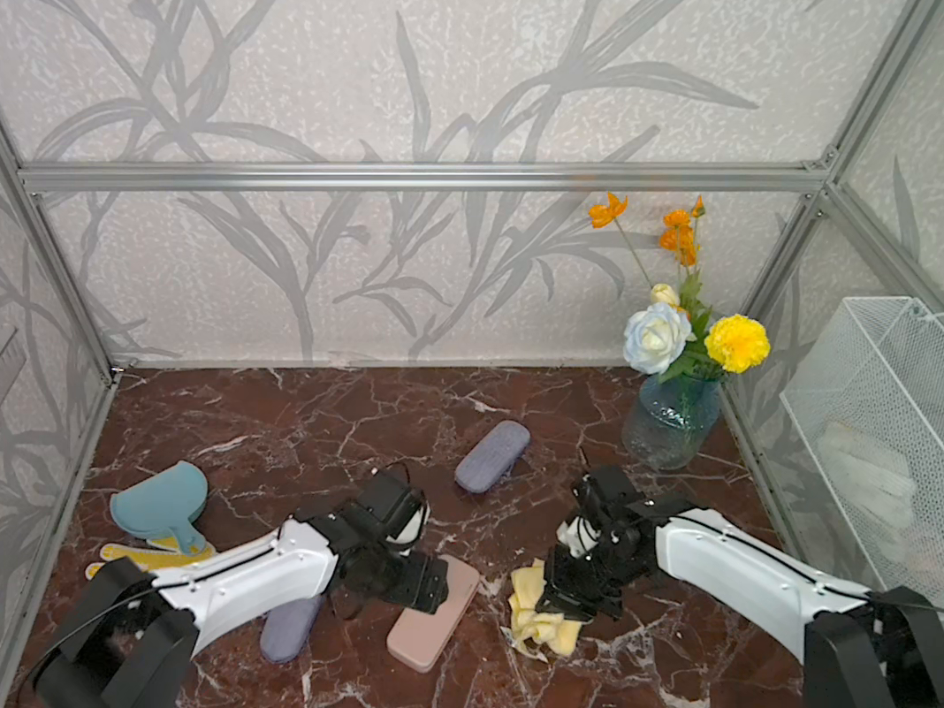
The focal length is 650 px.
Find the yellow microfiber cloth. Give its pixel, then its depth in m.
(530, 627), 0.816 m
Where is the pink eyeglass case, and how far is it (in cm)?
(419, 637), 87.8 cm
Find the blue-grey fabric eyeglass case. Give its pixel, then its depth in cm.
(286, 628), 87.7 cm
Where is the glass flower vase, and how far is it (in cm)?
(669, 418), 100.8 cm
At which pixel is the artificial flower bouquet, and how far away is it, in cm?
(704, 351), 86.1 cm
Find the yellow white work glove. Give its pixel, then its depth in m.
(162, 551), 0.979 m
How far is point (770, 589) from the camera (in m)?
0.519
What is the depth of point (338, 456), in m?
1.103
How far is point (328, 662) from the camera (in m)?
0.878
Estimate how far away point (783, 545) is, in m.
1.010
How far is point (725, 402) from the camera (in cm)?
121.9
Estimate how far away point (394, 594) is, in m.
0.789
